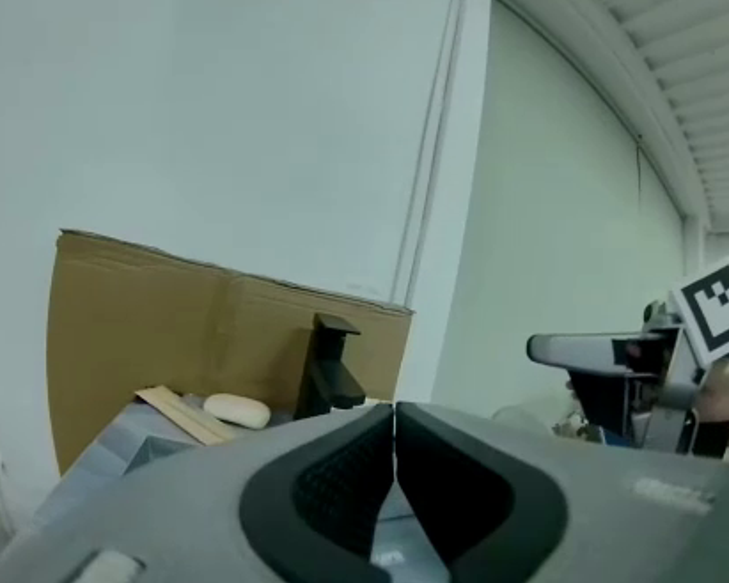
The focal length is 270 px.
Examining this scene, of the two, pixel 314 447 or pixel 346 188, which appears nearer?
pixel 314 447

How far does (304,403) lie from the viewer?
35.5 cm

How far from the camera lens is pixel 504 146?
0.813 meters

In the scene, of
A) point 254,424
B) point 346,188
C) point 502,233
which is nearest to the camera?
point 254,424

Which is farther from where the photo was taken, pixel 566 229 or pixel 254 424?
pixel 566 229

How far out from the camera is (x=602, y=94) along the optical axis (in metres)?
1.063

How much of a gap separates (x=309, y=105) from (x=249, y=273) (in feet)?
1.065

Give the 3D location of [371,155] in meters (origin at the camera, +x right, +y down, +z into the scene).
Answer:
(0.009, -0.260, 0.474)

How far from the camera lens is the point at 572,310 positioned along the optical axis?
995mm

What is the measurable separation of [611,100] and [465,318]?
1893 mm

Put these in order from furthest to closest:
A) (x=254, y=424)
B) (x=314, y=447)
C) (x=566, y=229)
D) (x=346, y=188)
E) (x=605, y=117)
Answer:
1. (x=605, y=117)
2. (x=566, y=229)
3. (x=346, y=188)
4. (x=254, y=424)
5. (x=314, y=447)

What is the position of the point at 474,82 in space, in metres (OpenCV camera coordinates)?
(0.256, -0.512, 0.509)

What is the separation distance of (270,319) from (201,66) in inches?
18.73

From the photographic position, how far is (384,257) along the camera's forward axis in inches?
19.32

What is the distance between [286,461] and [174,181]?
1.558 feet

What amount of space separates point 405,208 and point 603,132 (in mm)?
1665

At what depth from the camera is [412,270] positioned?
1.632 ft

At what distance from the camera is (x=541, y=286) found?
2.993 feet

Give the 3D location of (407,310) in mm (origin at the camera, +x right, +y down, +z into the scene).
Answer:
(75, 35, 471)

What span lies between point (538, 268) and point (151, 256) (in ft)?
3.691

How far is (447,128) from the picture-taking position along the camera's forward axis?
0.493 metres

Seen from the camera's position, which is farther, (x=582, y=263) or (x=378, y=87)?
(x=582, y=263)

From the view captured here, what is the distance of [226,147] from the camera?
0.395 meters
